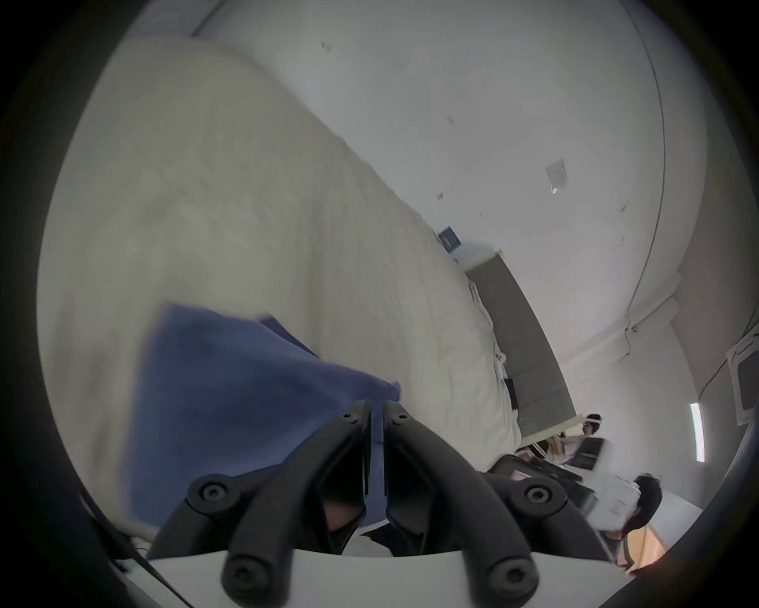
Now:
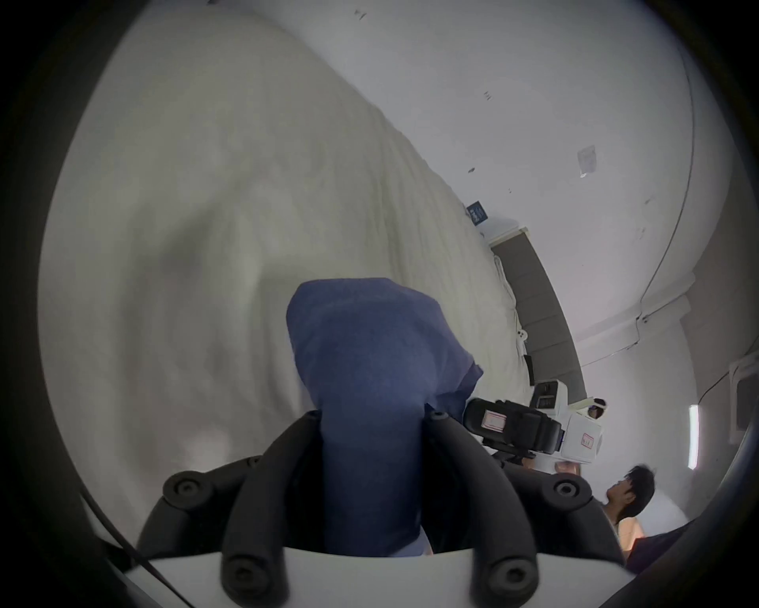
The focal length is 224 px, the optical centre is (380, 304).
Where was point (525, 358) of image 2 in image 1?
[506, 381]
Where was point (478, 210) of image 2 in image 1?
[451, 236]
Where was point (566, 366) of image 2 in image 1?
[551, 386]
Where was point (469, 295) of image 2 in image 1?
[425, 317]
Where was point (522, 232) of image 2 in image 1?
[496, 254]
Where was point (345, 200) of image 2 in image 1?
[266, 221]
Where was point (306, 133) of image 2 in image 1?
[241, 164]
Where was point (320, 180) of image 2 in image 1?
[242, 204]
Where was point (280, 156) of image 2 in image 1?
[209, 185]
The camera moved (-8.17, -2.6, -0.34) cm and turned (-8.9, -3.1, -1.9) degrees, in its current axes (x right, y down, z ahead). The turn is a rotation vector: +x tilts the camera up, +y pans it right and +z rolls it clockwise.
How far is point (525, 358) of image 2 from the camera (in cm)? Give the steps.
Match in image 1: (506, 381)
Lens distortion: too large to triangulate
Depth by eye ≈ 96.9 cm
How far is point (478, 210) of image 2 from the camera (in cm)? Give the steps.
Match in image 1: (451, 236)
Lens distortion: too large to triangulate
Depth by eye ≈ 129.0 cm
